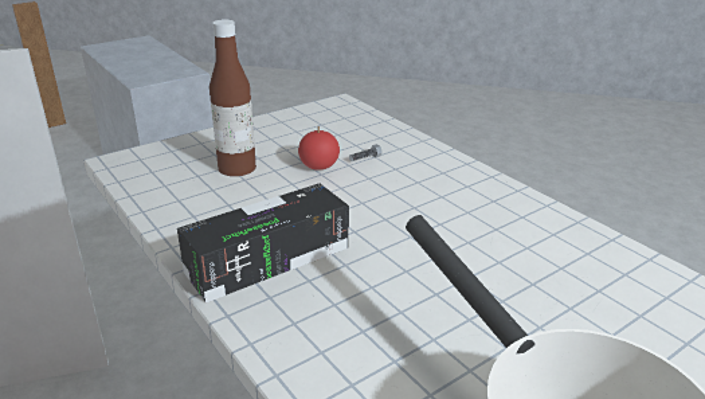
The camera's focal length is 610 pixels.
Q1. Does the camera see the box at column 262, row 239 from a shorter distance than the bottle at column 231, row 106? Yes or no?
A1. yes

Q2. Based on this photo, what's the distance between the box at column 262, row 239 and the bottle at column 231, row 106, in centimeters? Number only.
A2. 27.4

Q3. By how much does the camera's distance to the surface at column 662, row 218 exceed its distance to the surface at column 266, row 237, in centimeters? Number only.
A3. 185.4

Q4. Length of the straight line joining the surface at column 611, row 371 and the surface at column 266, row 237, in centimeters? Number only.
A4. 38.0

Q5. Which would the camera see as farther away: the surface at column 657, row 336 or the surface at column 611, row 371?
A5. surface at column 657, row 336

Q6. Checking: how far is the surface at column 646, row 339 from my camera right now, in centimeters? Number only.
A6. 65.5

